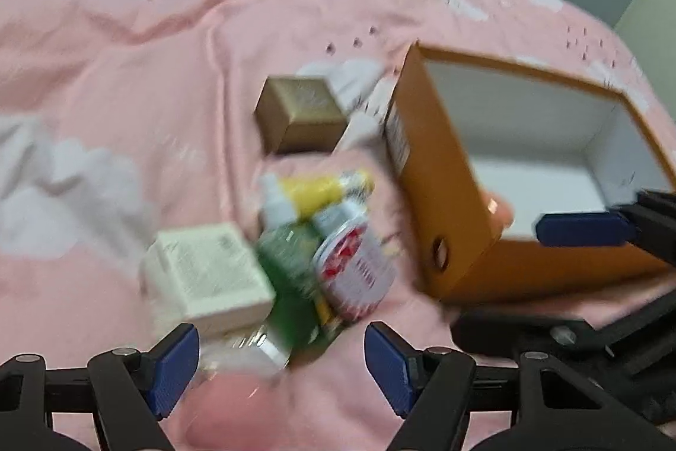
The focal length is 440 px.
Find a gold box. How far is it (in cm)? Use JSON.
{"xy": [300, 115], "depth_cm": 35.3}
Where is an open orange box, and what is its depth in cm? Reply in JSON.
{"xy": [421, 162], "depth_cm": 35.6}
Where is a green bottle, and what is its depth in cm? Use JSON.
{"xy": [289, 276], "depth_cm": 27.3}
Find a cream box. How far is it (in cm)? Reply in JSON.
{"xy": [208, 276], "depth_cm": 26.9}
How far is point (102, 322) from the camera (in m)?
0.208
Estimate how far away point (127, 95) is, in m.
0.309
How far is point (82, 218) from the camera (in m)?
0.253
